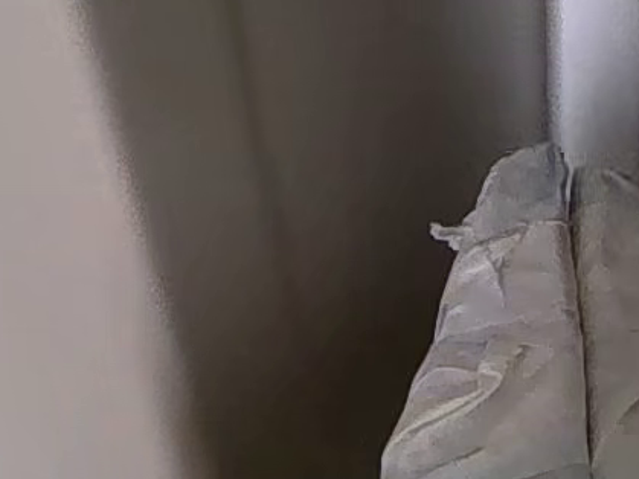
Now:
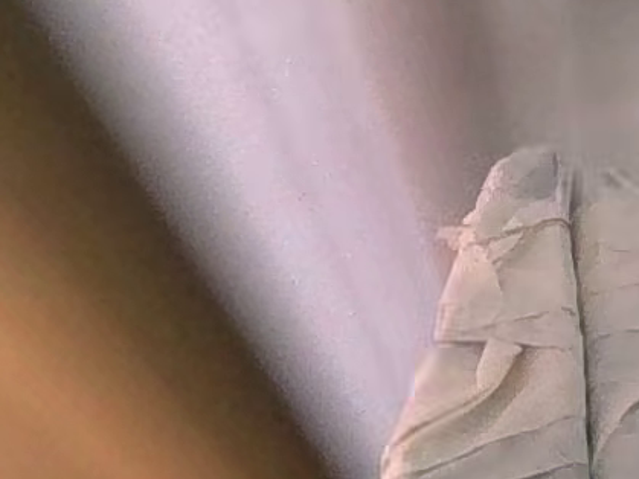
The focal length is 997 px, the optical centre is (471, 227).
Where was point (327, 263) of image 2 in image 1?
out of view
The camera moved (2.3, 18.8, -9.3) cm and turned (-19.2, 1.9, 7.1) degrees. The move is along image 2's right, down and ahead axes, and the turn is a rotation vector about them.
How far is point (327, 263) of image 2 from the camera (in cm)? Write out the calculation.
Same point in image 1: out of view, so can't triangulate
Depth ≈ 50.1 cm
